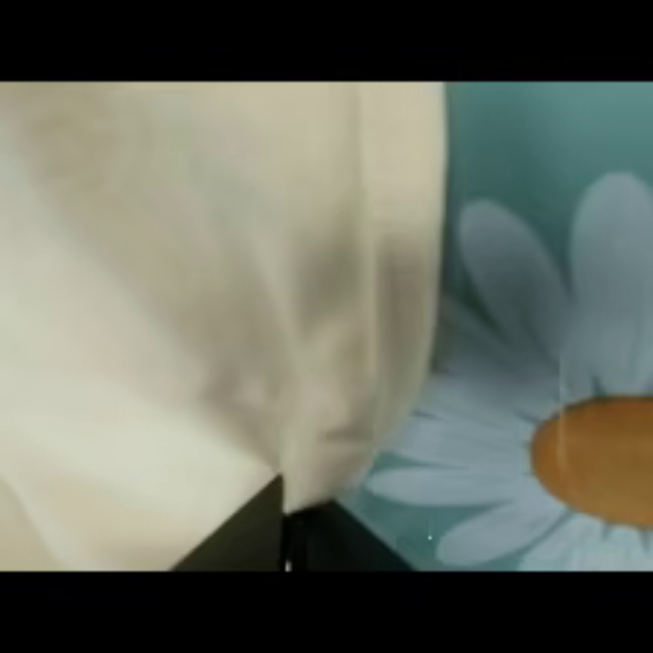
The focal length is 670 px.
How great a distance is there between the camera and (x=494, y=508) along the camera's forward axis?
0.548 feet

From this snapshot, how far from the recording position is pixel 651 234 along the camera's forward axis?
0.112 meters

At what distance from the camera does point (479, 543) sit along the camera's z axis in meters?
0.174

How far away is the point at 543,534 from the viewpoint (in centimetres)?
16.4

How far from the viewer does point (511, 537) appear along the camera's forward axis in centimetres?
16.9

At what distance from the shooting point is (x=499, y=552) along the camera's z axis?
0.172 m
